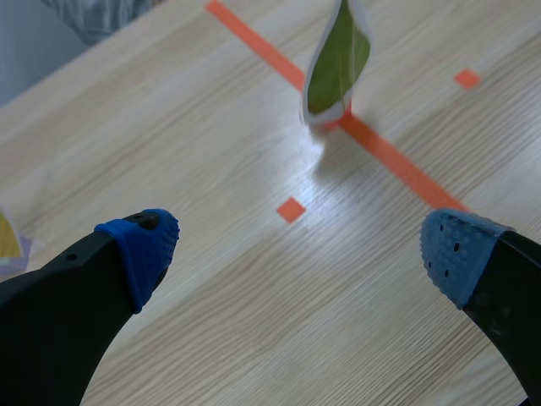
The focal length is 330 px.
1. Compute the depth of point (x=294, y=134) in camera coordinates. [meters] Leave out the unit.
0.34
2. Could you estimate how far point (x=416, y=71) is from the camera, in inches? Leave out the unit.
13
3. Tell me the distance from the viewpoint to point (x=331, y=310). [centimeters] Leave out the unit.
26
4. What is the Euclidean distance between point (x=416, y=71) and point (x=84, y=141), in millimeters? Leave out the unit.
382
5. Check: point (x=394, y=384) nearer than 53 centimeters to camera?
Yes
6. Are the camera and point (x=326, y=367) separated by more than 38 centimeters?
No
